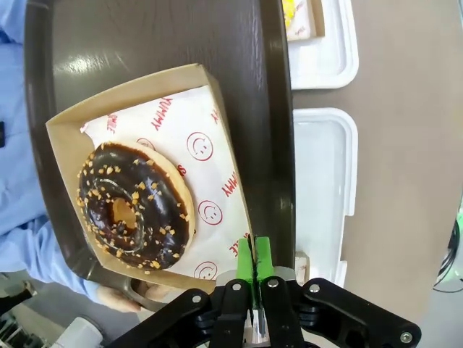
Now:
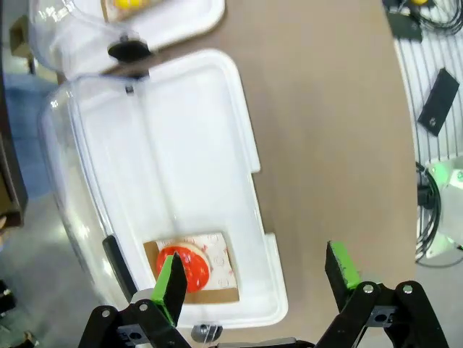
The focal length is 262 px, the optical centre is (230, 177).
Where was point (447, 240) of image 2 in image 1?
[454, 273]
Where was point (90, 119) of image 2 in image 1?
hidden
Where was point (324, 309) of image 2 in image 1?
hidden
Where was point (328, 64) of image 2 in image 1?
[420, 139]
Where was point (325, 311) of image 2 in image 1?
hidden
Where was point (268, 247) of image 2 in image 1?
[339, 269]
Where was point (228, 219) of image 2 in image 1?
[314, 246]
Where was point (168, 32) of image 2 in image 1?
[301, 79]
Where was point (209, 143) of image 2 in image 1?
[315, 186]
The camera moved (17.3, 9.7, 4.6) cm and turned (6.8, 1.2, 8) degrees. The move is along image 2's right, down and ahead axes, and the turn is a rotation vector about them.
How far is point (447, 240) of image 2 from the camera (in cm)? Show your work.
Same point in image 1: (454, 273)
Lens distortion: too large to triangulate
Depth ≈ 47.1 cm
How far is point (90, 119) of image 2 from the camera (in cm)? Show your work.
Same point in image 1: hidden, so can't triangulate
Depth ≈ 40.8 cm
